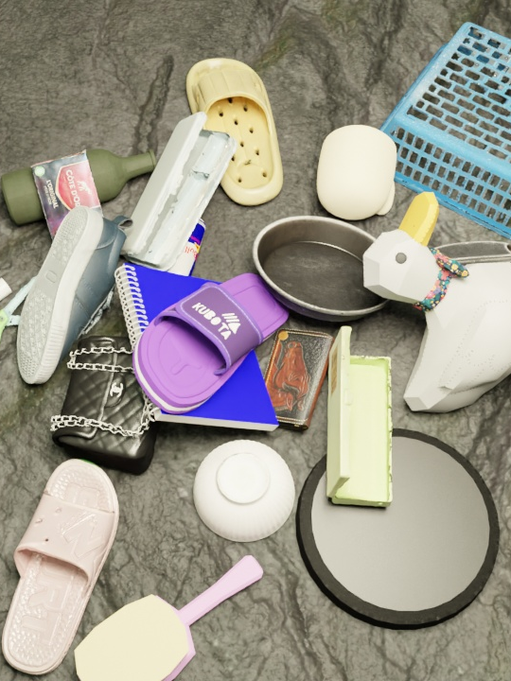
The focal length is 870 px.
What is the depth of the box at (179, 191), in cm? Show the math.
Opposite edges: (205, 113), (131, 261)
Physical size across the view ≈ 21.7 cm
Size in pixels = sqrt((205 - 131)^2 + (261 - 113)^2) = 165 px
Distance from the camera = focal length * physical size / size in pixels = 870 * 21.7 / 165 = 114.4 cm
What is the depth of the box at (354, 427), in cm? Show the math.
Opposite edges: (350, 327), (345, 504)
Physical size across the view ≈ 19.9 cm
Size in pixels = sqrt((350 - 345)^2 + (504 - 327)^2) = 177 px
Distance from the camera = focal length * physical size / size in pixels = 870 * 19.9 / 177 = 97.8 cm
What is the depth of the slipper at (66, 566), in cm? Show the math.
Opposite edges: (98, 466), (15, 670)
Physical size across the view ≈ 24.3 cm
Size in pixels = sqrt((98 - 15)^2 + (670 - 466)^2) = 220 px
Distance from the camera = focal length * physical size / size in pixels = 870 * 24.3 / 220 = 96.1 cm
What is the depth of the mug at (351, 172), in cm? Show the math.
Opposite edges: (355, 124), (355, 221)
Physical size across the view ≈ 12.6 cm
Size in pixels = 221 - 124 = 97 px
Distance from the camera = focal length * physical size / size in pixels = 870 * 12.6 / 97 = 113.0 cm
